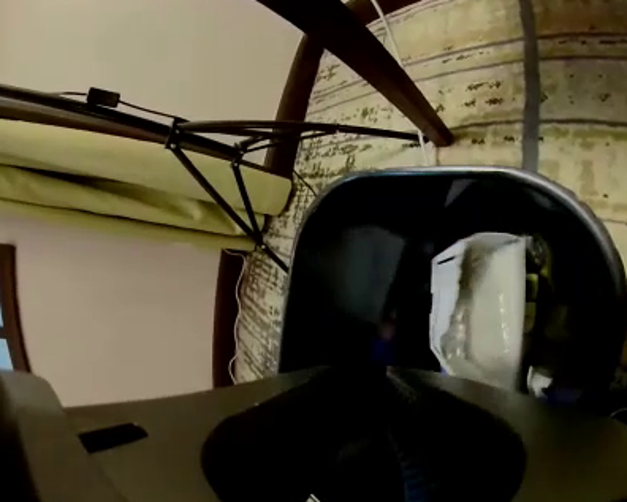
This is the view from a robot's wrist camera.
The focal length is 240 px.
nearer to lens (pixel x=266, y=190 / pixel x=176, y=262) = pixel x=266, y=190
depth at pixel x=401, y=154 (meters) = 0.466
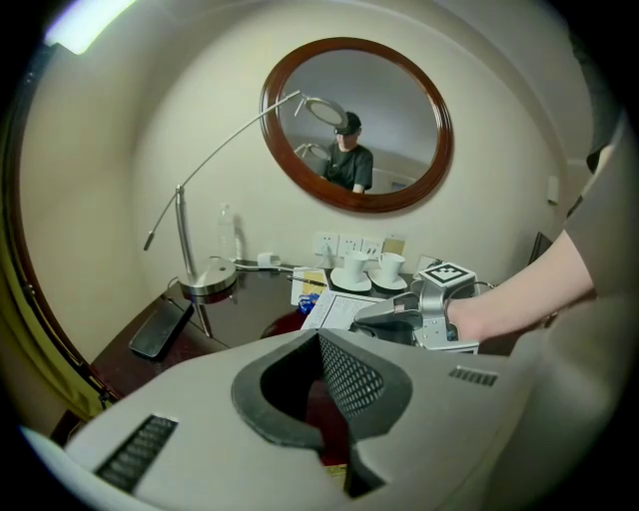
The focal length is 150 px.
nearer to lens (pixel x=334, y=379 / pixel x=203, y=348) = pixel x=334, y=379
depth at pixel x=213, y=220 (meters) = 0.534
